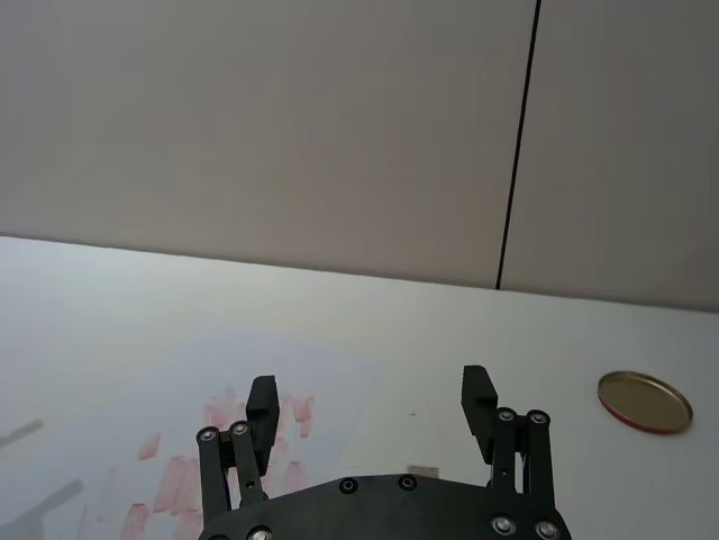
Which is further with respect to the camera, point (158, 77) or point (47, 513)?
point (158, 77)

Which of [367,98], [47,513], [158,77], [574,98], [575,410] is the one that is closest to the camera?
[47,513]

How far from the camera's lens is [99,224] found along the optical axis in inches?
24.57

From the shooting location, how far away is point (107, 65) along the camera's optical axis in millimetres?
512

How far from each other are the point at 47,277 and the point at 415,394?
1.569 ft

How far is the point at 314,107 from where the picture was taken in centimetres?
48.0

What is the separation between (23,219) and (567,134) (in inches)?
29.15

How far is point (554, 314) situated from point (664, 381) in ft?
0.38

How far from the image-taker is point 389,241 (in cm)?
53.4

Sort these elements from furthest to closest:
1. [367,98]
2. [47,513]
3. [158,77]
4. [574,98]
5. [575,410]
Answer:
[158,77]
[367,98]
[574,98]
[575,410]
[47,513]

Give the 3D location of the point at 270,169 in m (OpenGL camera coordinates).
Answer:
(-0.104, 0.120, -0.526)

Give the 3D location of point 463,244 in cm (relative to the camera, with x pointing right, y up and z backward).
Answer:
(12.3, 3.0, -51.5)

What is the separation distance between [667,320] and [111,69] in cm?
67.9

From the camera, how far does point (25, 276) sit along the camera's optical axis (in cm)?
55.1

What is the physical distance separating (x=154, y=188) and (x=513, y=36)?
45.7cm

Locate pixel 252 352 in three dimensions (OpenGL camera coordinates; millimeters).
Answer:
(-101, -79, -425)

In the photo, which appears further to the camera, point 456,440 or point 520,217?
point 520,217

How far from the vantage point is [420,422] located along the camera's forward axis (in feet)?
1.16

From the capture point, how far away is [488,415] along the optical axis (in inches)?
6.04

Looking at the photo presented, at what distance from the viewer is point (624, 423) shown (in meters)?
0.35

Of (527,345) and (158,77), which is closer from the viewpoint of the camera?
(527,345)

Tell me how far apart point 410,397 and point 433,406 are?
0.067 feet

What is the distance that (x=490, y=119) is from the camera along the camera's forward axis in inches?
17.53
